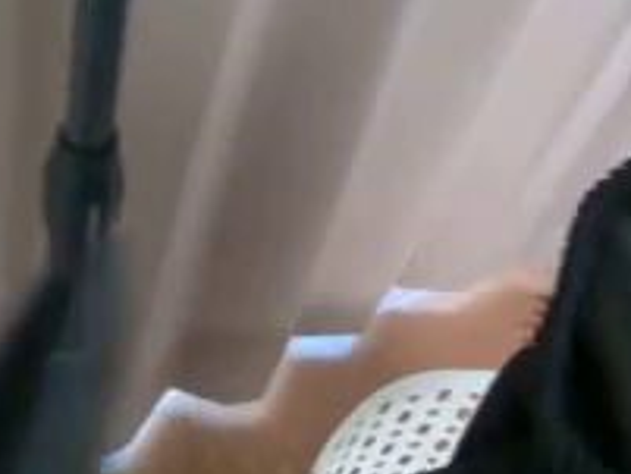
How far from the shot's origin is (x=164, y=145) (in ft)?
2.714

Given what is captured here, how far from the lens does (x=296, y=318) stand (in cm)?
120.0

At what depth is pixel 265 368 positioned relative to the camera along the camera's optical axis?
4.175 ft

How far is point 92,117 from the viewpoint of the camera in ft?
1.318

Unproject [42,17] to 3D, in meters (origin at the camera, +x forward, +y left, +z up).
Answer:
(0.653, 0.174, 0.139)

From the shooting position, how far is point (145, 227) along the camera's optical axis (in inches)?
35.81

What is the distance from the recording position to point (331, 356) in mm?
1426

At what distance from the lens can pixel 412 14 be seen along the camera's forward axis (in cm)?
82.4

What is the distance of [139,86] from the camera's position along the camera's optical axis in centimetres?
76.4

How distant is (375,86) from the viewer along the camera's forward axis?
0.883 metres
